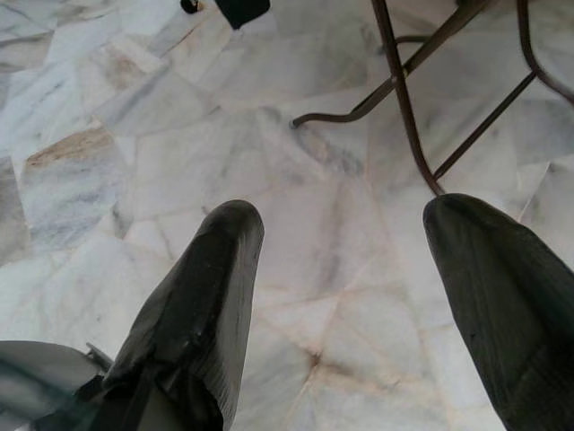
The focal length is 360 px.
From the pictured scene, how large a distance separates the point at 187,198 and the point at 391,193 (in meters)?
0.53

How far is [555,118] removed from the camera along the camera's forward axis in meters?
0.94

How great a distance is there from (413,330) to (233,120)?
75.3 centimetres

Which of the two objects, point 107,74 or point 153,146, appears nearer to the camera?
point 153,146

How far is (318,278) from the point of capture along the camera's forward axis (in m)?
0.81

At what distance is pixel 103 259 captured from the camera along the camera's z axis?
3.008ft

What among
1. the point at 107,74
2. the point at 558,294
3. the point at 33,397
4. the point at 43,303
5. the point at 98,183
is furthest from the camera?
the point at 107,74

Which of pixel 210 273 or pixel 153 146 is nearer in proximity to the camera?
pixel 210 273

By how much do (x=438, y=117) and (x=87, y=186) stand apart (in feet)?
3.31

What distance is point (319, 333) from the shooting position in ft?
2.47

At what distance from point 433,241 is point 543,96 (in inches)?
44.70

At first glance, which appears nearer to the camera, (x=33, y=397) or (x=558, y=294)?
(x=558, y=294)

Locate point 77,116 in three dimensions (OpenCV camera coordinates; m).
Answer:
(-0.707, -0.314, 1.217)

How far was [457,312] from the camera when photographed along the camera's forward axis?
0.08 m

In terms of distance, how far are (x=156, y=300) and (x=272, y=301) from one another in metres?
0.76

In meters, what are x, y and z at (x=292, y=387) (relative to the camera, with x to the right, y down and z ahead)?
(0.011, 0.349, 0.709)

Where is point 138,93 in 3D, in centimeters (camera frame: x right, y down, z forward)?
(-50.5, -39.3, 123.0)

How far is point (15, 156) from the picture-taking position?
1160mm

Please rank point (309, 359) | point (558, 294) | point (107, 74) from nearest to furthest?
point (558, 294), point (309, 359), point (107, 74)

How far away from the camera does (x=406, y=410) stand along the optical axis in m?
0.66

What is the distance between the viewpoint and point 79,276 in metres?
0.90

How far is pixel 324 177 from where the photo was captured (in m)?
0.94

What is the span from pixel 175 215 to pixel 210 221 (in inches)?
35.70
